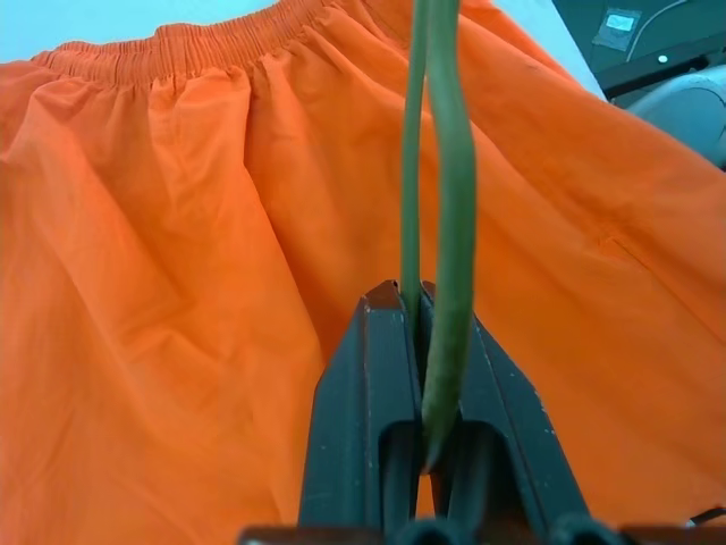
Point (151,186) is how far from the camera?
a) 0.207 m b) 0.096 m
a)
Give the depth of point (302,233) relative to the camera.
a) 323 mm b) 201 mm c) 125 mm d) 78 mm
b)
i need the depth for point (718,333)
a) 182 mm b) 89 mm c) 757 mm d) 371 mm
a)
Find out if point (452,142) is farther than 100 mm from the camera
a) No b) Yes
a)
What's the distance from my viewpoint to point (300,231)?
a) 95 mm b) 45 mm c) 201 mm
c)
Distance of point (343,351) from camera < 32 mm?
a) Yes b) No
b)
